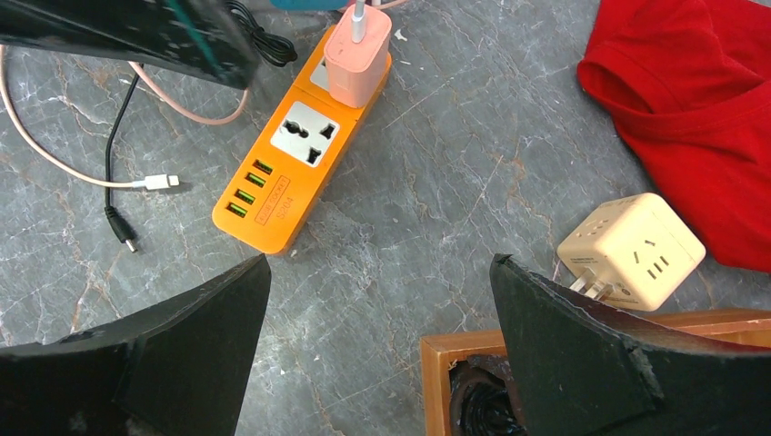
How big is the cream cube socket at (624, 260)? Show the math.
True span ≈ 6.8 cm
Opposite edges: (596, 289), (673, 212)
Span in pixels = √((673 − 596)² + (289 − 212)²) = 109 px
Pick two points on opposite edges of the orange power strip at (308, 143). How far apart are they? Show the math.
True span ≈ 5.1 cm
Opposite edges: (269, 120), (339, 162)
Span in pixels = √((339 − 269)² + (162 − 120)²) = 82 px
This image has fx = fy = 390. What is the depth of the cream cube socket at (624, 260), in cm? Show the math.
Distance from the camera = focal length × true span ÷ span in pixels = 390 × 6.8 ÷ 109 = 24.3 cm
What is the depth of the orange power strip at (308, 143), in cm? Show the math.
Distance from the camera = focal length × true span ÷ span in pixels = 390 × 5.1 ÷ 82 = 24.3 cm
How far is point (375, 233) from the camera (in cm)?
28.0
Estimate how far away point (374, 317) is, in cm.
27.3
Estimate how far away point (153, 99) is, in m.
0.27
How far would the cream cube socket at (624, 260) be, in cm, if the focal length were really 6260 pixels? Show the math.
Distance from the camera = focal length × true span ÷ span in pixels = 6260 × 6.8 ÷ 109 = 390.5 cm
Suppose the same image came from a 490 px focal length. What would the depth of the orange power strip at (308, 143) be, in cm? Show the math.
Distance from the camera = focal length × true span ÷ span in pixels = 490 × 5.1 ÷ 82 = 30.5 cm
